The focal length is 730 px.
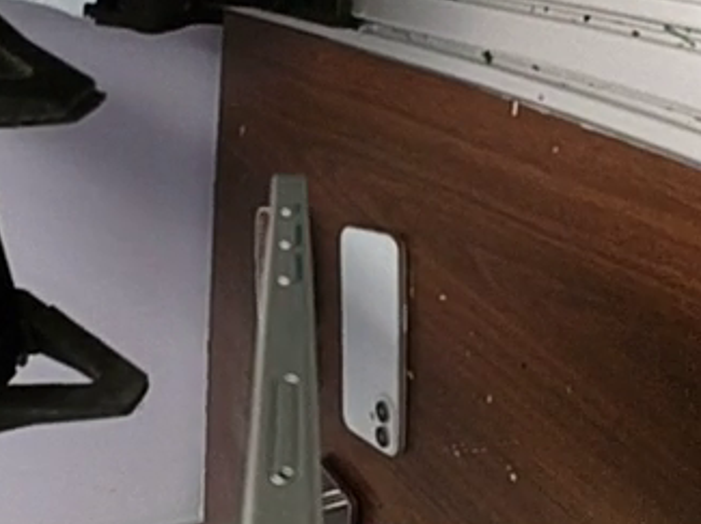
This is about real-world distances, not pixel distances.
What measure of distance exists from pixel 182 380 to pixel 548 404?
2.080ft

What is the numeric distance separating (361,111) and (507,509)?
0.262 meters

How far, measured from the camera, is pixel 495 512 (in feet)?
1.268

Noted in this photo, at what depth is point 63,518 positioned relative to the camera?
896 millimetres

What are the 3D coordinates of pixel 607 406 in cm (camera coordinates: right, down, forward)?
(11.5, 6.5, 30.9)

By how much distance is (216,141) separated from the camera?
2.340 ft

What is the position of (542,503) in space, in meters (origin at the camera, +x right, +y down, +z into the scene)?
(0.099, 0.124, 0.352)

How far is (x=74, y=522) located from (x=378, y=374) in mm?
655

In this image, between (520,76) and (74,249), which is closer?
(520,76)

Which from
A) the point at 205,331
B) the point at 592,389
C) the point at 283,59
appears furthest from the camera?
the point at 205,331

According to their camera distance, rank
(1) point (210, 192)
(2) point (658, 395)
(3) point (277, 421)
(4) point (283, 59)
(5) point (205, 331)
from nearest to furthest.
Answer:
(3) point (277, 421) < (2) point (658, 395) < (4) point (283, 59) < (1) point (210, 192) < (5) point (205, 331)

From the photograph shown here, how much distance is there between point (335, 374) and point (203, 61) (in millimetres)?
372

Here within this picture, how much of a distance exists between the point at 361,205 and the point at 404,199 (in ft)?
0.168

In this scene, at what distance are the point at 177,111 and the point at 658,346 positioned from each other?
0.578 metres

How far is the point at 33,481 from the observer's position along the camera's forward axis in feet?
2.788

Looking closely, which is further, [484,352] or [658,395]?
[484,352]

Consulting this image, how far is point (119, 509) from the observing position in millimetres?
935

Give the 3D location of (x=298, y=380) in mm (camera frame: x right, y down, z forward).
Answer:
(-6, 15, 90)

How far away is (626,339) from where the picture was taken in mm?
297

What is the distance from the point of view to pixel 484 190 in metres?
0.370

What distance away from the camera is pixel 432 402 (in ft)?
1.413

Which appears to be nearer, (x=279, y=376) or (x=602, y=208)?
(x=279, y=376)

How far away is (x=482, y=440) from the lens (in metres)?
0.393
